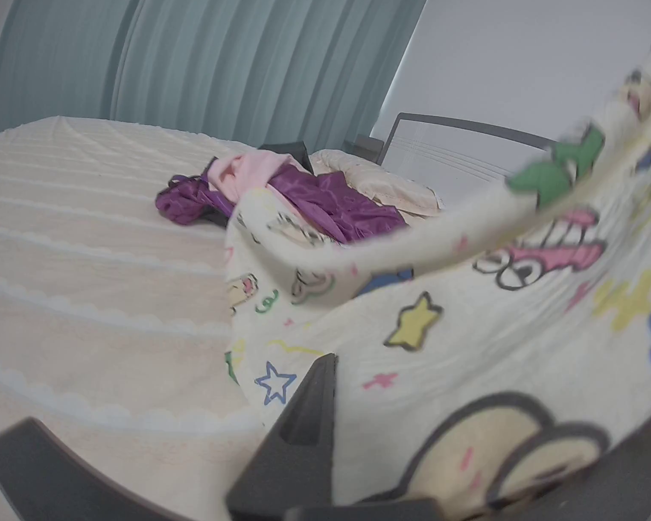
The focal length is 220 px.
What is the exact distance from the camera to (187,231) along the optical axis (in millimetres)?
255

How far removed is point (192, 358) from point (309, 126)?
156.1 centimetres

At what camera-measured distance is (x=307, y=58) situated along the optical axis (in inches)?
41.13

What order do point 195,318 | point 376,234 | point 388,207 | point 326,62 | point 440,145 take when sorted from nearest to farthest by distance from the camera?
point 195,318, point 376,234, point 388,207, point 440,145, point 326,62

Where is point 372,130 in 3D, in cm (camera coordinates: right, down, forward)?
(34.1, -95.9, 145.8)

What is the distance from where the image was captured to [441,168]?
0.849 metres

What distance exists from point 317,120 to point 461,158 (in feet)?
3.344

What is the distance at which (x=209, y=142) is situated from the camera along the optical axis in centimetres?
77.0

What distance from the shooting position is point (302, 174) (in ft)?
1.060

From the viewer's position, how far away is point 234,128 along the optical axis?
1.188 meters

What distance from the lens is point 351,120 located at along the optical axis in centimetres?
143.1

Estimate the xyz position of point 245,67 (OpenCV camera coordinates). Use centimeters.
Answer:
(-49.2, -112.4, 98.6)

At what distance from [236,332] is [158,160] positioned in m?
0.534

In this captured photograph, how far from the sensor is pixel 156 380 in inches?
4.58

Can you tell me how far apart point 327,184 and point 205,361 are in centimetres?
31.5

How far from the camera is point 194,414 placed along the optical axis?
10.9cm

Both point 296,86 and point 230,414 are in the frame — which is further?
point 296,86

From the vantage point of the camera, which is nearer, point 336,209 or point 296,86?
point 336,209

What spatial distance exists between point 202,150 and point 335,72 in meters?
1.126

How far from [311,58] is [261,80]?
1.127 feet

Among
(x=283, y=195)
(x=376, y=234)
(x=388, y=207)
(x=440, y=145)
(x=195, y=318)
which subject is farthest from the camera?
(x=440, y=145)

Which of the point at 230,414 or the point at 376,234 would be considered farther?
the point at 376,234

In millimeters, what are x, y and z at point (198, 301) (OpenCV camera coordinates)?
(-103, 34, 166)
